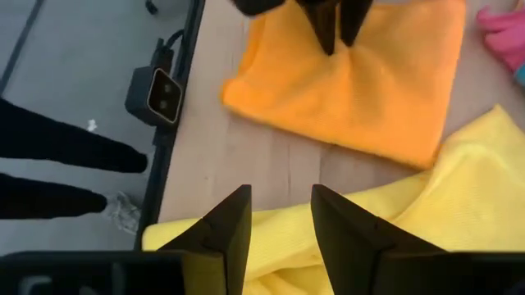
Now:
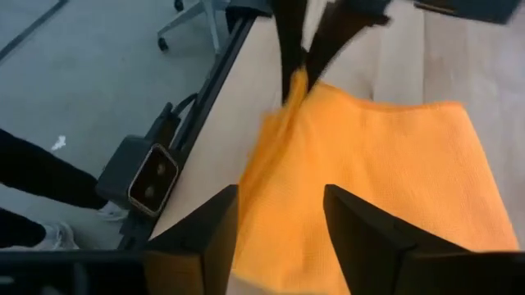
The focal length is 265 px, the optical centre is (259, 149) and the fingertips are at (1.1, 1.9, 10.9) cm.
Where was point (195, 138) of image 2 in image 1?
[189, 70]
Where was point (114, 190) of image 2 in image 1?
[137, 105]
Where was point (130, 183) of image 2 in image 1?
[147, 97]
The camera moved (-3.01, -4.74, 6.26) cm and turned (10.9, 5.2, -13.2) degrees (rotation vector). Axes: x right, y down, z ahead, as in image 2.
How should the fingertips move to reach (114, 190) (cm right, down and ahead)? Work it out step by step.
Match in image 1: (137, 105)
Lens distortion: small
Without the rotation = (137, 105) rotated by (-10.9, -5.2, 13.2) degrees = (118, 125)
Shift in y = 125 - 190 = -65 px
Pixels from centre = 125 - 149 = -24 px
Depth = (focal length · move down - pixels from centre · move ahead) / shift = (265 · (-4.74) - (-24) · 6.26) / (-65) = (-1256.1 - (-150.24)) / (-65) = -1105.86 / (-65) = 17.0 cm
Right of the camera ≈ -9.4 cm
Down from the camera ≈ 2.7 cm
From the fingertips = (right, down, depth) - fingertips = (-9.4, 2.7, 17.0) - (1.1, 1.9, 10.9) = (-10.5, 0.8, 6.1) cm
Is that point where the fingertips would close? no
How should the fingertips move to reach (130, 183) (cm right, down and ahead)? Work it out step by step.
Match in image 1: (147, 97)
Lens distortion: small
Without the rotation = (147, 97) rotated by (-10.9, -5.2, 13.2) degrees = (131, 119)
Shift in y = 119 - 183 = -64 px
Pixels from centre = 119 - 149 = -30 px
Depth = (focal length · move down - pixels from centre · move ahead) / shift = (265 · (-4.74) - (-30) · 6.26) / (-64) = (-1256.1 - (-187.8)) / (-64) = -1068.3 / (-64) = 16.7 cm
Right of the camera = (x - centre x) · depth / focal length = (130 - 259) · 16.7 / 265 = -8.1 cm
Down from the camera = (y - centre y) · depth / focal length = (183 - 149) · 16.7 / 265 = 2.1 cm
From the fingertips = (right, down, depth) - fingertips = (-8.1, 2.1, 16.7) - (1.1, 1.9, 10.9) = (-9.2, 0.2, 5.8) cm
Is that point where the fingertips would close? no
